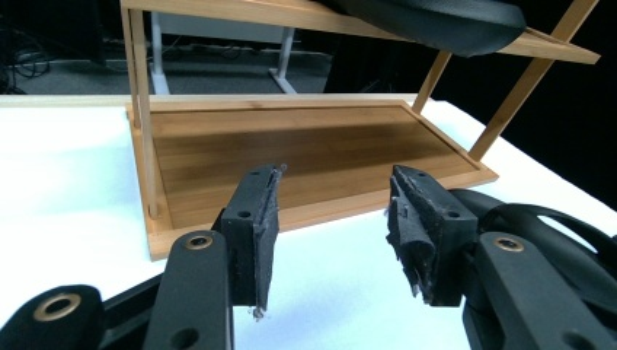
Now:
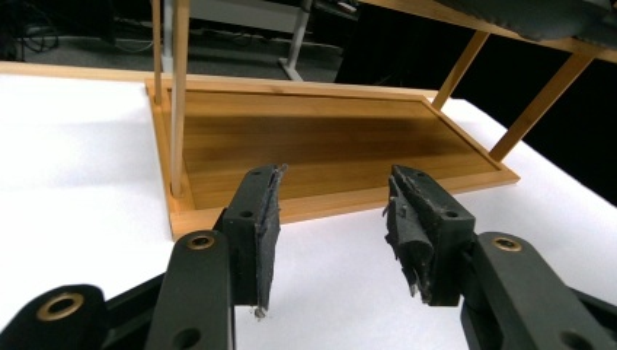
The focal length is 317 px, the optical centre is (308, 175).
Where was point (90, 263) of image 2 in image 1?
hidden
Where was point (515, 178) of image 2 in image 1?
[495, 177]
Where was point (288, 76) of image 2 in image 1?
[279, 86]
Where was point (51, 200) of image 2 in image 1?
[31, 229]
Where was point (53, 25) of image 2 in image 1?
[43, 50]
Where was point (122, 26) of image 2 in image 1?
[112, 47]
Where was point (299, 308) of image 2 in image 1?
[274, 319]
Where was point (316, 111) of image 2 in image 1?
[295, 123]
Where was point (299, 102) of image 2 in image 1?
[278, 116]
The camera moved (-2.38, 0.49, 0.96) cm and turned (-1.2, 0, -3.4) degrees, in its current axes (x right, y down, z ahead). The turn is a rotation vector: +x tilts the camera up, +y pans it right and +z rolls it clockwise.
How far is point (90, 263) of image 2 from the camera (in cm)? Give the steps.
In image 1: hidden, so can't triangulate
Depth by eye: about 20.4 cm
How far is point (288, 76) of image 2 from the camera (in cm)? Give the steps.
In image 1: (279, 86)
Lens distortion: small
Corrected for the turn = (279, 86) rotated by (1.2, 0, 3.4) degrees = (284, 77)
Parallax in x = 284 - 288 = -4 px, too small to triangulate
Depth by eye: about 200.2 cm
